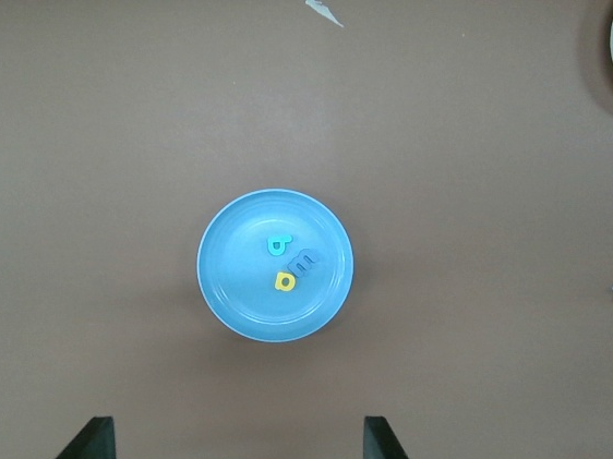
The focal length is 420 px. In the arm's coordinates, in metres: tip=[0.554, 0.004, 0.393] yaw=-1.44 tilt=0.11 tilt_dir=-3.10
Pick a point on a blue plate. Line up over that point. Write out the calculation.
Blue plate: pixel (275, 264)
Where the gripper would land: (262, 253)
Offset right in the picture ~ 0.017 m
Offset up in the picture ~ -0.013 m
Picture right, in the arm's axes = (cos(yaw), sin(yaw)) = (cos(-1.44), sin(-1.44)) = (0.130, -0.991)
Picture up, in the arm's axes = (-sin(yaw), cos(yaw)) = (0.991, 0.130)
Move = offset right * picture right + offset up * picture up = 0.017 * (0.130, -0.991) + (-0.013) * (0.991, 0.130) = (-0.011, -0.019) m
Goal = tip + move = (0.554, 0.004) + (-0.011, -0.019) = (0.543, -0.015) m
Length of the move = sqrt((-0.011)**2 + (-0.019)**2) = 0.022 m
Already lined up (within 0.02 m)? 0.022 >= 0.02, so no
